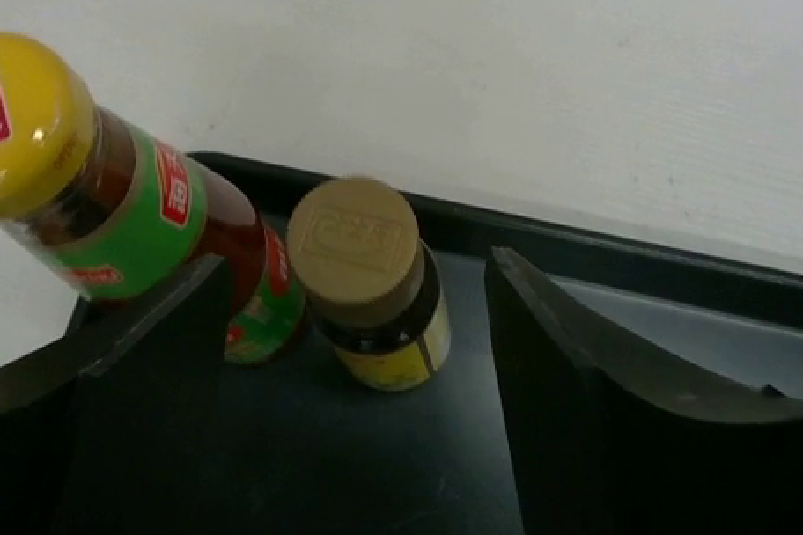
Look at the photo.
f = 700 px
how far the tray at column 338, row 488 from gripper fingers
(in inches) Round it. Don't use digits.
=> Six inches
